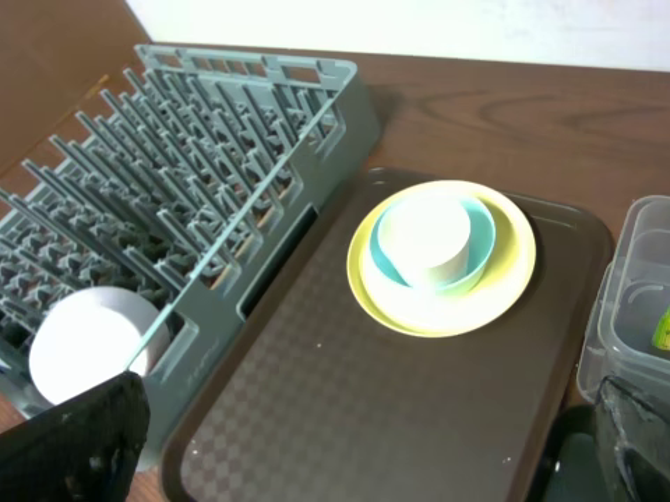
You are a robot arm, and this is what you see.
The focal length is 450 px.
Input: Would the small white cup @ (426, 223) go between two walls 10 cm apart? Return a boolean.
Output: True
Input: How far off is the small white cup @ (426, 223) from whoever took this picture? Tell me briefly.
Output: Maybe 38.0 cm.
